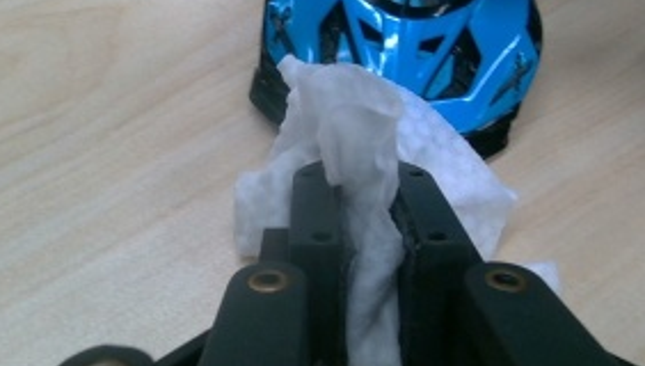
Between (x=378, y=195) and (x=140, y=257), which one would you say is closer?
(x=378, y=195)

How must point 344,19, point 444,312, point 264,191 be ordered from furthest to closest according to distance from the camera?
point 344,19, point 264,191, point 444,312

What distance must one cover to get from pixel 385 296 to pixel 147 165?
7.1cm

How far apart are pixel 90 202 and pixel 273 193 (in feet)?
0.170

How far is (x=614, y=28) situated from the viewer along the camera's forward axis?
155mm

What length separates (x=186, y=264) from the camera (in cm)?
11.4

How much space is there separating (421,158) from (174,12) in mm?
90

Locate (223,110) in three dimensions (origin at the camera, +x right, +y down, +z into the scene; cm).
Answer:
(-2.6, -1.9, 13.1)

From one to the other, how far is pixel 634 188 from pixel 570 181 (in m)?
0.018

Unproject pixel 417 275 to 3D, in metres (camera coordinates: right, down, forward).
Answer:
(0.014, 0.013, 0.072)

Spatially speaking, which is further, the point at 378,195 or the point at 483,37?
the point at 483,37

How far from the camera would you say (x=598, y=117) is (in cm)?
14.1

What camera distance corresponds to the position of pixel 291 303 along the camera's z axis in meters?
0.063

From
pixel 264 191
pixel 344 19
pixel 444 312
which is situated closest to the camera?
pixel 444 312

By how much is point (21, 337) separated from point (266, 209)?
6.2 cm

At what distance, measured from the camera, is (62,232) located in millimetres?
115

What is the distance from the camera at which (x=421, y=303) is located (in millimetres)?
73

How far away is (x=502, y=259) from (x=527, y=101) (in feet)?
0.158

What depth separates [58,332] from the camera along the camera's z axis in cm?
10.6

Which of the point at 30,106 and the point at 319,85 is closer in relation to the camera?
the point at 319,85

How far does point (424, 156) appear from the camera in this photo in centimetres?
9.4

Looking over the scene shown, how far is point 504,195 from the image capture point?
0.098 m

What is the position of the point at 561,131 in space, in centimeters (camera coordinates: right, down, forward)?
(6.6, -1.4, 13.8)
